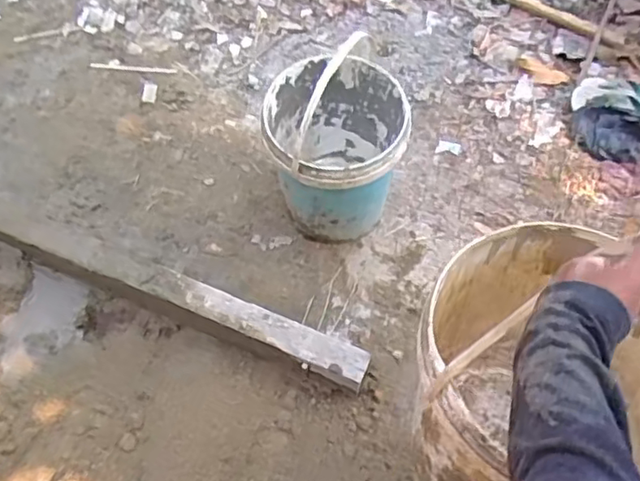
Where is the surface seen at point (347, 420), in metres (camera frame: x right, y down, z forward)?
(0.058, 0.384, 1.295)

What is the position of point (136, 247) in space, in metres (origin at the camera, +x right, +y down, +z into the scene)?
(-0.453, 0.017, 1.493)

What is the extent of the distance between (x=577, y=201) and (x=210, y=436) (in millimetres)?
1078

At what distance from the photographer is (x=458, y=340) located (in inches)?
35.95

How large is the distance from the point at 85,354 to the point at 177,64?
2.955 ft

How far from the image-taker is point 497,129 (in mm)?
1662

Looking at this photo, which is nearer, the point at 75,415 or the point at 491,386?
the point at 491,386

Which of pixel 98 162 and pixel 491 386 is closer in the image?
pixel 491 386

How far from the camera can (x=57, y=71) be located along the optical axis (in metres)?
1.803

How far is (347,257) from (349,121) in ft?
1.095

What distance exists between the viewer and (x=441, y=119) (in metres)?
1.679

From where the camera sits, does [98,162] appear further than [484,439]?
Yes

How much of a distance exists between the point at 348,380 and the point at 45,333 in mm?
705

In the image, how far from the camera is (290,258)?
1491 millimetres

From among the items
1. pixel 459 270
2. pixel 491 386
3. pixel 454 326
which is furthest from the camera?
pixel 491 386

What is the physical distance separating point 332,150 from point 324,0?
1.952 ft

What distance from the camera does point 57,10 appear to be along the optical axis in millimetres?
1900

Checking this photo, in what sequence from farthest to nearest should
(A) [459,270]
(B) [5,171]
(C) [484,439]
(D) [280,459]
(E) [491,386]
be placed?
(B) [5,171] → (D) [280,459] → (E) [491,386] → (A) [459,270] → (C) [484,439]

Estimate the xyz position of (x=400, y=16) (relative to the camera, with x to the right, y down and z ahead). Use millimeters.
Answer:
(242, -676, 1831)

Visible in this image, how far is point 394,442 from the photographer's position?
128.0 cm

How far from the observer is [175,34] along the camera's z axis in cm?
184.7

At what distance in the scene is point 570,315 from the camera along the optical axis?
42.1cm

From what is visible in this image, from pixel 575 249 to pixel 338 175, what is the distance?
540 millimetres
